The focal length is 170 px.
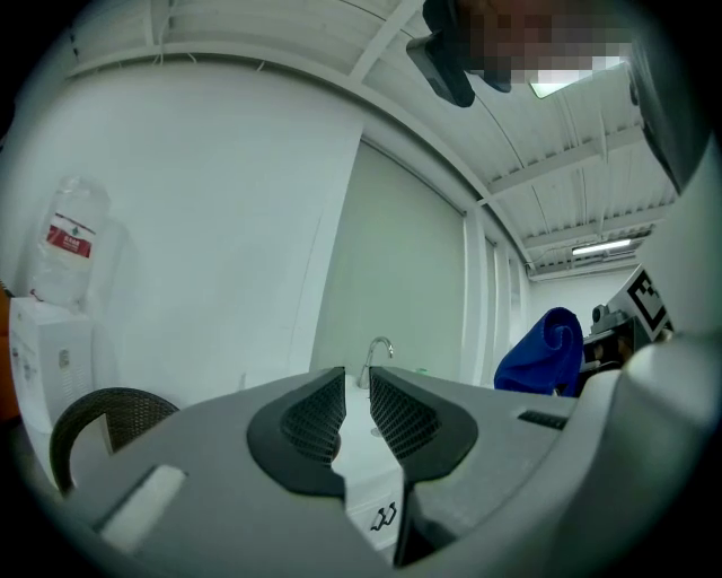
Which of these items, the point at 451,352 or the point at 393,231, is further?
the point at 451,352

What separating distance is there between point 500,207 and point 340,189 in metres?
2.247

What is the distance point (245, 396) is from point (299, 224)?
2.548 ft

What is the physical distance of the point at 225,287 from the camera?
0.557 m

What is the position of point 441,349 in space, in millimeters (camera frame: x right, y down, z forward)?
(746, 566, 1405)

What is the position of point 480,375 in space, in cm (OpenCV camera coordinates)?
(134.0, 98.3, 153.7)

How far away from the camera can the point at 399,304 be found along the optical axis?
1177 millimetres

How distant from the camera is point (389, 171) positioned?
1255 millimetres

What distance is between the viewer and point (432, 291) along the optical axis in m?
1.387

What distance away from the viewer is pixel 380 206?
1.166 meters

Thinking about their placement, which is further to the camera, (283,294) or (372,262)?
(372,262)

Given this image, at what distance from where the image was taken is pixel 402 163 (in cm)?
131.9

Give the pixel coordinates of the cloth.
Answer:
(547, 350)

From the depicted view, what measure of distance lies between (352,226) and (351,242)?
0.350ft

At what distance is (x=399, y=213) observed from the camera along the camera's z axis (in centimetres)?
126.0

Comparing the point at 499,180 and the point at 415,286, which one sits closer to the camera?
the point at 415,286

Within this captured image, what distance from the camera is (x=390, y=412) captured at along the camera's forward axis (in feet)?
0.278

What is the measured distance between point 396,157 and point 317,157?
0.855 metres
